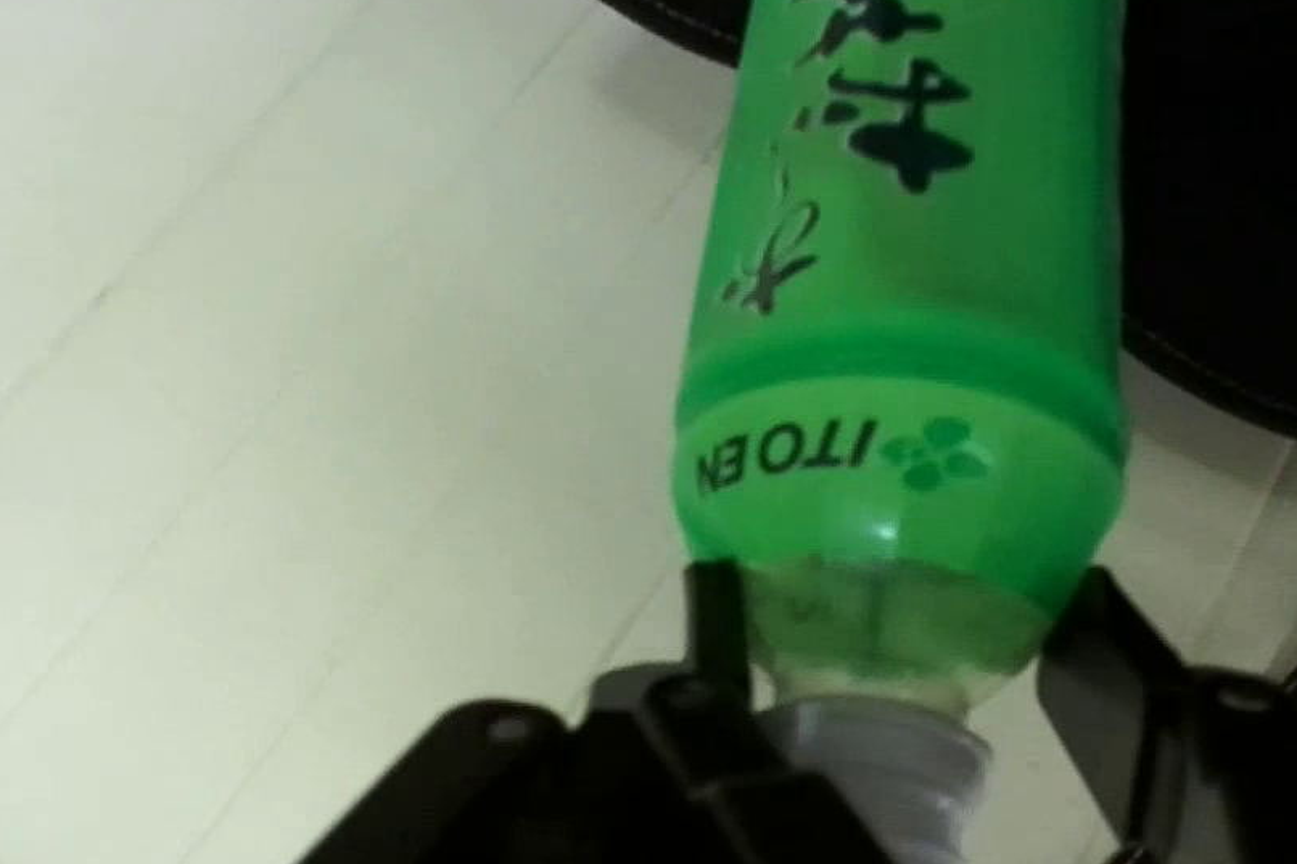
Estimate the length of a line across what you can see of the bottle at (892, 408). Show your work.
Real size ≈ 6.0 cm
Edges: (678, 408), (1122, 408)
Apparent size = 1122 − 678 = 444 px
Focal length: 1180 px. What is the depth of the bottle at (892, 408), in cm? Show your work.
Distance from the camera = focal length × real size ÷ apparent size = 1180 × 6.0 ÷ 444 = 15.9 cm
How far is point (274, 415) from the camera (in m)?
0.439
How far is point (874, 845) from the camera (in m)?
0.094
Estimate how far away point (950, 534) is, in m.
0.150
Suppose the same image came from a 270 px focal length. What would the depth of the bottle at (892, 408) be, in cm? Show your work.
Distance from the camera = focal length × real size ÷ apparent size = 270 × 6.0 ÷ 444 = 3.6 cm
